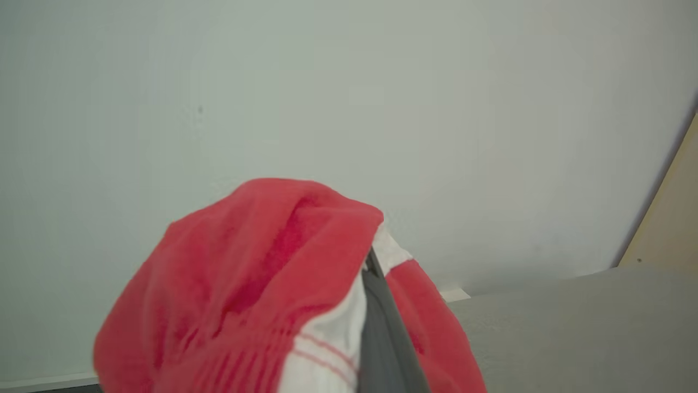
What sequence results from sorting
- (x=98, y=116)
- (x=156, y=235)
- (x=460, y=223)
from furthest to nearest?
(x=460, y=223), (x=156, y=235), (x=98, y=116)

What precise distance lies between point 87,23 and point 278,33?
0.249 metres

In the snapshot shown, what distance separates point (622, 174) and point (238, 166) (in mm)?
944

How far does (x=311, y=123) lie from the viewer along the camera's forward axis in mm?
447

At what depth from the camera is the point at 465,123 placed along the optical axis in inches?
20.33

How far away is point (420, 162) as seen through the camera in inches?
20.80

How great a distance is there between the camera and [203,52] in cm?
37.0

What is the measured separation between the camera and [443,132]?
1.685 ft

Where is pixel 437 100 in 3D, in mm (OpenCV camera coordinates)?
(163, -217, 483)

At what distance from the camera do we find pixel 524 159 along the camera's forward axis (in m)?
0.587

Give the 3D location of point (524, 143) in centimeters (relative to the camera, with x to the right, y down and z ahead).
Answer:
(38.7, -16.3, 57.2)

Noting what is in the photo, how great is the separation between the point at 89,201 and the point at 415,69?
58.2cm

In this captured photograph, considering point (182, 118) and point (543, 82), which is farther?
point (543, 82)

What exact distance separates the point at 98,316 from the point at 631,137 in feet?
4.131

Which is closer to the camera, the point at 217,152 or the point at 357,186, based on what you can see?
the point at 217,152

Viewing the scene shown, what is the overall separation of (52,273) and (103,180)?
209mm

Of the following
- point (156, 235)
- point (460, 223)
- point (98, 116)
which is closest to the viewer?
point (98, 116)

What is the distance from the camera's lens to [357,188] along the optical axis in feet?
1.698

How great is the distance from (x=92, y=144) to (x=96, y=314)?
33.1 centimetres

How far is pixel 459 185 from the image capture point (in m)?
0.573

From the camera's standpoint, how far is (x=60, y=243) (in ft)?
1.387

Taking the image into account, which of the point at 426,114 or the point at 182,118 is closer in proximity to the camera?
the point at 182,118

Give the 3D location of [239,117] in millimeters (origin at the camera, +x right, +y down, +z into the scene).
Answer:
(-172, -159, 417)
